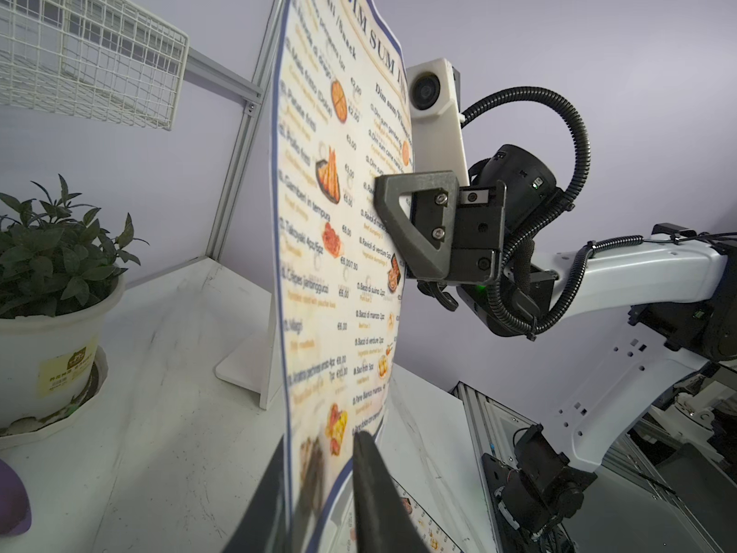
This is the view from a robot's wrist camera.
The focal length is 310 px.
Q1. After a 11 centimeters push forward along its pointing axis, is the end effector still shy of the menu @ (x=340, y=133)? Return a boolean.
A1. false

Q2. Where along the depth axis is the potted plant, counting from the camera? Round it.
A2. Around 27 centimeters.

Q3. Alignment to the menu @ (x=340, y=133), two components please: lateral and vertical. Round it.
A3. 0 centimeters right and 8 centimeters up to line up with the menu @ (x=340, y=133).

